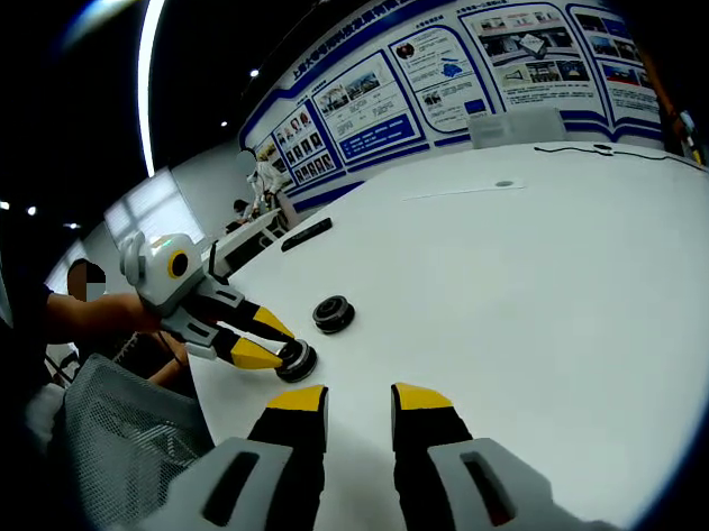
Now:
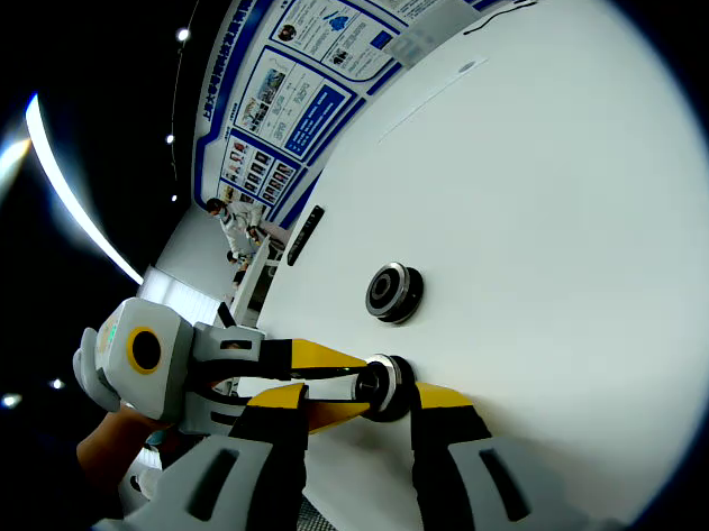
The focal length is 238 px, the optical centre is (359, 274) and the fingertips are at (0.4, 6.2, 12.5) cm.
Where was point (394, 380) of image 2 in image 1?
[302, 357]
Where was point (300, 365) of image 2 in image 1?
[257, 319]
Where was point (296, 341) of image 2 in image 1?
[261, 308]
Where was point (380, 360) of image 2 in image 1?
[301, 343]
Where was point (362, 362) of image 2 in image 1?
[292, 336]
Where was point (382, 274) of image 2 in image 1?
[333, 299]
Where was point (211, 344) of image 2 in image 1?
[211, 288]
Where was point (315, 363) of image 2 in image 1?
[265, 321]
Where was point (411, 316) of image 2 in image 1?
[334, 332]
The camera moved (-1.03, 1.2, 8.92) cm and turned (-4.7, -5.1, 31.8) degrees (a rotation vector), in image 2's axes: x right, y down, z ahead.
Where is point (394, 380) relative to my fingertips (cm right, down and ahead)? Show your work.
Match in image 1: (302, 357)
Lens distortion: too large to triangulate
Depth by eye ≈ 12.2 cm
Right of the camera ≈ 2.0 cm
Down from the camera ≈ 5.9 cm
Offset = (right, down, depth) - fingertips = (2.0, 5.9, 12.2) - (0.4, 6.2, 12.5) = (1.6, -0.3, -0.3) cm
Between the fingers? yes
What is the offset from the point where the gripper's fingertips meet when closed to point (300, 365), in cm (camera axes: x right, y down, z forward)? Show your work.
Match in image 1: (257, 319)
Lens distortion: too large to triangulate
Depth by eye ≈ 13.3 cm
Right of the camera ≈ -3.6 cm
Down from the camera ≈ 5.5 cm
Offset = (right, down, depth) - fingertips = (-3.6, 5.5, 13.3) - (0.4, 6.2, 12.5) = (-4.0, -0.7, 0.8) cm
Between the fingers? maybe
